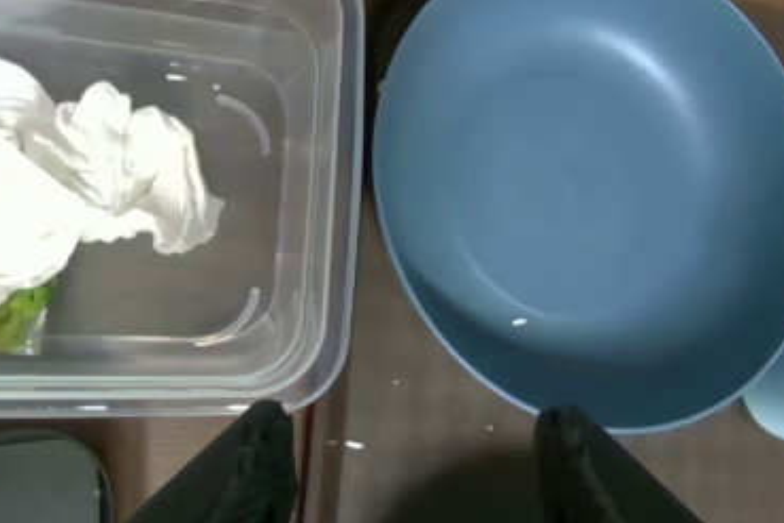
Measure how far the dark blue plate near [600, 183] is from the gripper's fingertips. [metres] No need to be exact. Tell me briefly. The separation between the fingertips and the dark blue plate near [600, 183] measures 0.25 m.
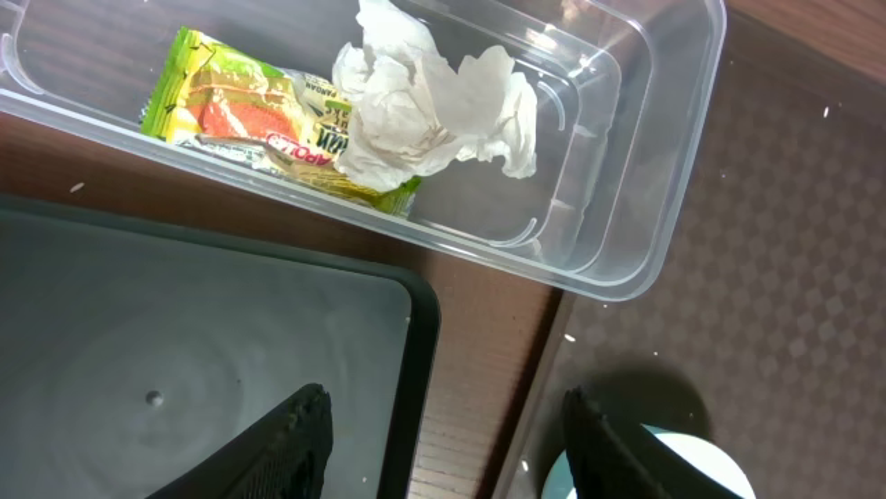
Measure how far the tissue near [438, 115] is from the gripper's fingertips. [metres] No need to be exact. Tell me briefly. The separation between the fingertips and the tissue near [438, 115] measures 0.13 m.
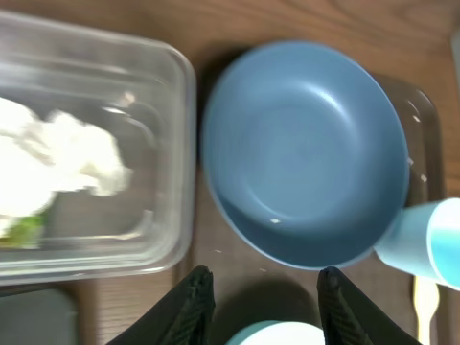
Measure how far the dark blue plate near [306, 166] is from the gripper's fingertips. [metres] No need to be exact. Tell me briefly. The separation between the fingertips and the dark blue plate near [306, 166] measures 0.23 m.
